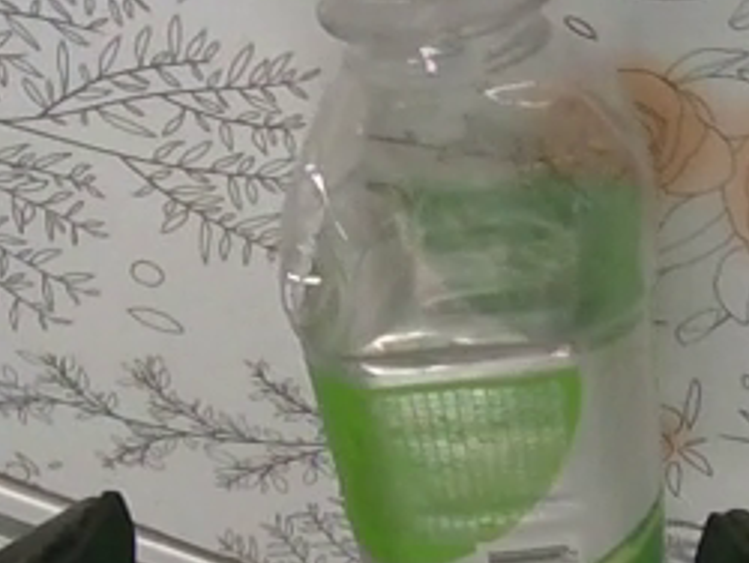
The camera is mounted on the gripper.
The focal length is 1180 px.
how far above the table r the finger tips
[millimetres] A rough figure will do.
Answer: 85 mm
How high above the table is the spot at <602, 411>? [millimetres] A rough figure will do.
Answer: 55 mm
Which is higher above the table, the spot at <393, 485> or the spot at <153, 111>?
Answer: The spot at <393, 485>
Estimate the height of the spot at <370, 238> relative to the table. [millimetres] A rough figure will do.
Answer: 45 mm
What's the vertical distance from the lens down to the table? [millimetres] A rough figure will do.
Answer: 190 mm
